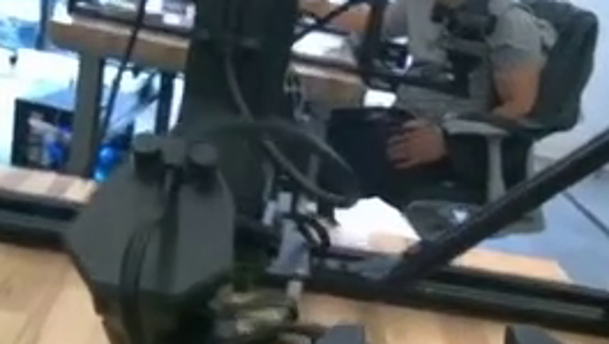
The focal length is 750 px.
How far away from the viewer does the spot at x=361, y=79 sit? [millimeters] Around 1952 mm.
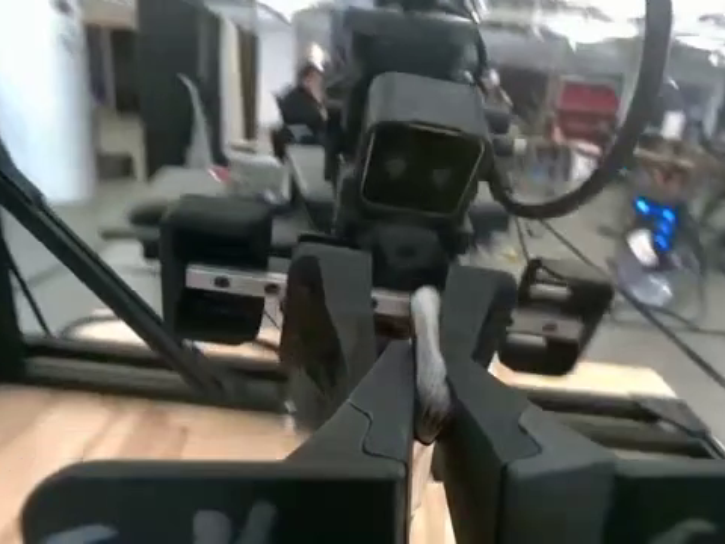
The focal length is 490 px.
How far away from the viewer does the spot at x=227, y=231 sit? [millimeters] Around 186 mm.
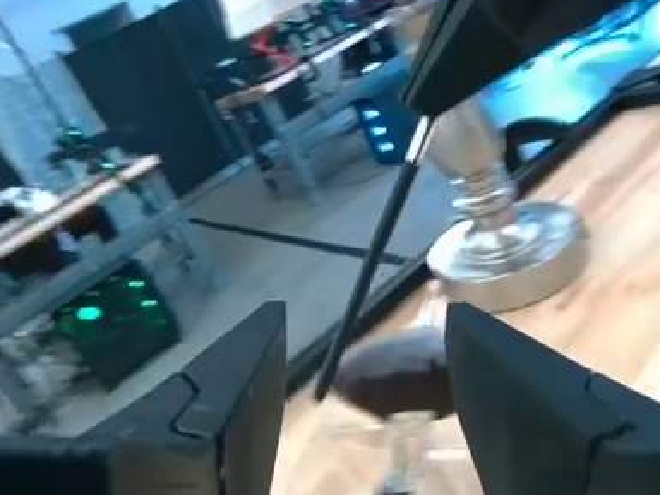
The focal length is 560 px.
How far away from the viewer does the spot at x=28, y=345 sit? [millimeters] Around 2979 mm.
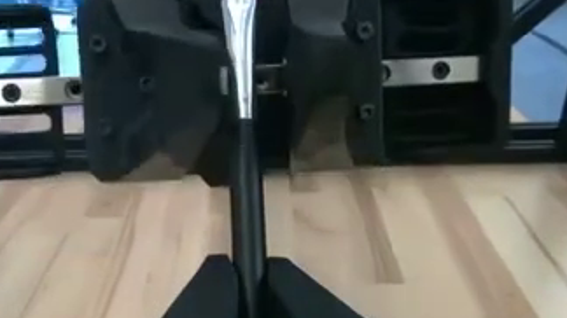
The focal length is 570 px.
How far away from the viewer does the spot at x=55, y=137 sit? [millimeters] Around 185 mm.
